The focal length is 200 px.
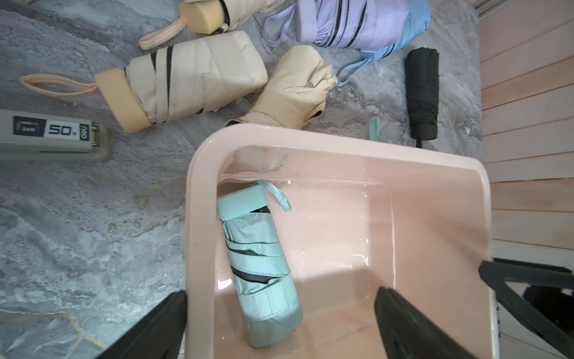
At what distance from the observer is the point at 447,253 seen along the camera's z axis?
236 mm

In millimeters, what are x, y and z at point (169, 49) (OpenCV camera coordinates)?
(-107, -121, 193)

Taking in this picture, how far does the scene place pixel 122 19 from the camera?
20.5 cm

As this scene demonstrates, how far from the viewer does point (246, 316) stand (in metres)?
0.194

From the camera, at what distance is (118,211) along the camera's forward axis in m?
0.198

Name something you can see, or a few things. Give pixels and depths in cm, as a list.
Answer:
- stapler box (53, 133): 15.4 cm

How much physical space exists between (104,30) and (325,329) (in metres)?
0.386

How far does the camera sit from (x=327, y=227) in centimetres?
27.6

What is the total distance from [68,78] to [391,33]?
383 mm

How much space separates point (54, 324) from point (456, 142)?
0.690m

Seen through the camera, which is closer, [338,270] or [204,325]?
[204,325]

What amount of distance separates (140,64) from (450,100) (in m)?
0.581

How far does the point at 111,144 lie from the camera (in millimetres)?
198

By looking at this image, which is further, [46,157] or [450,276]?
[450,276]

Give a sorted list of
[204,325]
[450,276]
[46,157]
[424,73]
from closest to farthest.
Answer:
[204,325] → [46,157] → [450,276] → [424,73]

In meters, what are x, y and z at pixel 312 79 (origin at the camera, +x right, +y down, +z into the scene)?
(0.034, -0.110, 0.225)

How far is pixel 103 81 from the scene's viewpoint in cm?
17.7

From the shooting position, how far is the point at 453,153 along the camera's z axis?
45.1 centimetres
